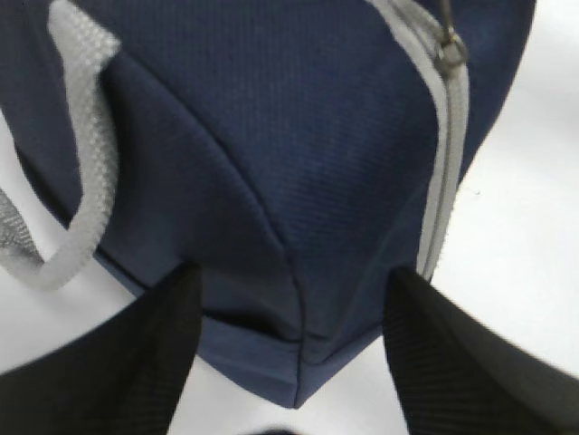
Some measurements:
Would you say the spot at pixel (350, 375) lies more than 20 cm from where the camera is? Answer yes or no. Yes
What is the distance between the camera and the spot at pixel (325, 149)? Roughly 8.9 cm
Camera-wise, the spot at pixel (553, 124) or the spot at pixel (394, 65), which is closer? The spot at pixel (394, 65)
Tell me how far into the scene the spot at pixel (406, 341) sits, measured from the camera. Roughly 10.4 cm
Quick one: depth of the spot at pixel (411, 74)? Roughly 10.0 cm
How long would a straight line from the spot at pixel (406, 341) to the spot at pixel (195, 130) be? Roughly 6.7 cm
